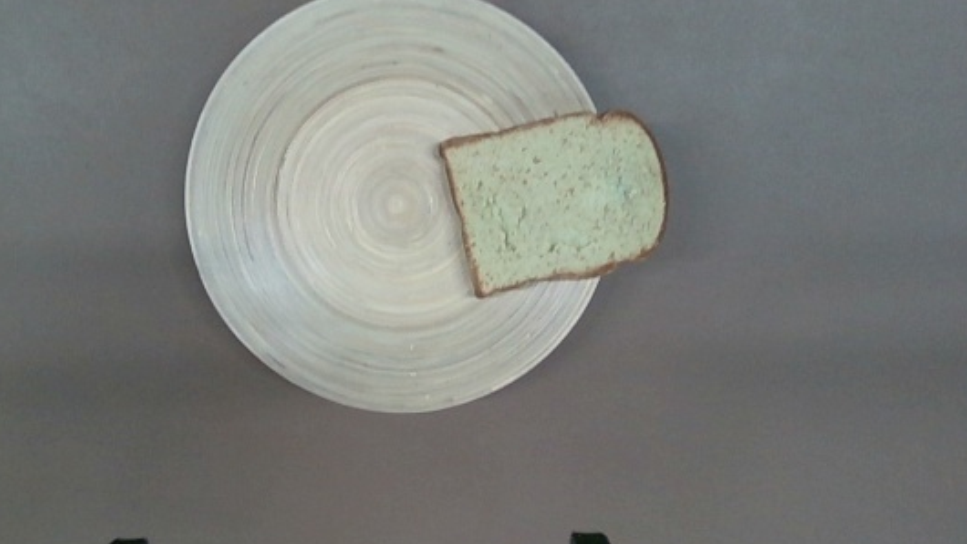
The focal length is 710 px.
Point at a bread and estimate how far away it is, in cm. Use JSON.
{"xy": [559, 196], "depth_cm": 47.7}
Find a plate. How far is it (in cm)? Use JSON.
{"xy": [323, 227], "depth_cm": 52.9}
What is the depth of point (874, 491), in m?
0.570
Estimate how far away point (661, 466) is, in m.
0.571
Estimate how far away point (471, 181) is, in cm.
49.3
